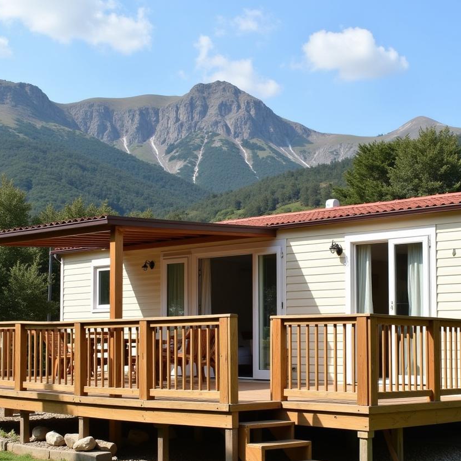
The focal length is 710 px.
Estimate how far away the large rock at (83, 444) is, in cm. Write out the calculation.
Edge pixels: (72, 448), (96, 441)
True size ≈ 27.8 cm
Apparent size = √((96 − 72)² + (448 − 441)²) = 25 px
Depth = focal length × true size / apparent size = 710 × 27.8 / 25 = 789.5 cm
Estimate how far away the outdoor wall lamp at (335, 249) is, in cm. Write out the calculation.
Edge pixels: (329, 246), (343, 252)
True size ≈ 20.6 cm
Apparent size = √((343 − 329)² + (252 − 246)²) = 15 px
Depth = focal length × true size / apparent size = 710 × 20.6 / 15 = 975.1 cm
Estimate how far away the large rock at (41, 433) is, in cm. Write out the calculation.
Edge pixels: (31, 431), (49, 431)
True size ≈ 23.7 cm
Apparent size = 49 − 31 = 18 px
Depth = focal length × true size / apparent size = 710 × 23.7 / 18 = 934.8 cm
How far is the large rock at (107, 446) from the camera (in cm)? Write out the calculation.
Edge pixels: (95, 443), (117, 450)
True size ≈ 26.5 cm
Apparent size = √((117 − 95)² + (450 − 443)²) = 23 px
Depth = focal length × true size / apparent size = 710 × 26.5 / 23 = 818.0 cm
